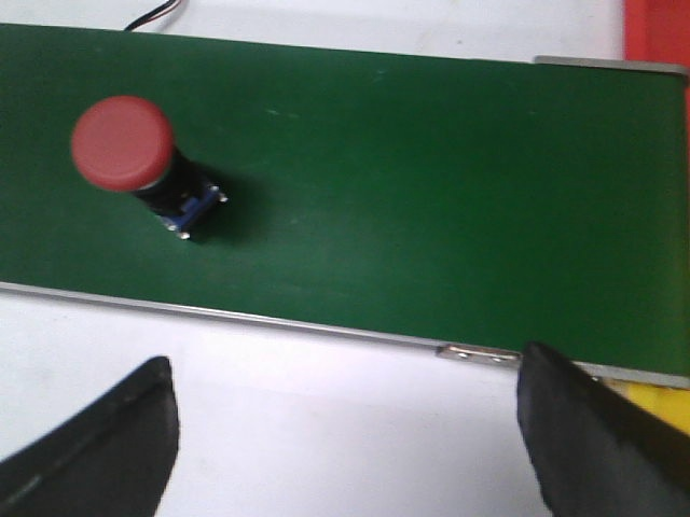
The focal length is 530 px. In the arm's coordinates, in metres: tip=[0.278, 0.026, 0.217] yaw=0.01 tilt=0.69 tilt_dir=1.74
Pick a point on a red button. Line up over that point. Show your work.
Red button: pixel (123, 140)
Spot straight below the gripper: (395, 407)
Offset right in the image ≈ -0.087 m
Offset up in the image ≈ 0.095 m
Image right, in the arm's axes = (cos(yaw), sin(yaw)) = (cos(0.01), sin(0.01)) = (1.000, 0.010)
Image up, in the arm's axes = (-sin(yaw), cos(yaw)) = (-0.010, 1.000)
Move = offset right × image right + offset up × image up = -0.087 × (1.000, 0.010) + 0.095 × (-0.010, 1.000) = (-0.088, 0.094) m
Target = tip + move = (0.278, 0.026) + (-0.088, 0.094) = (0.190, 0.120) m
Length of the move = √((-0.088)² + 0.094²) = 0.129 m
Lined up to begin with (within 0.02 m)? 0.129 ≥ 0.02, so no
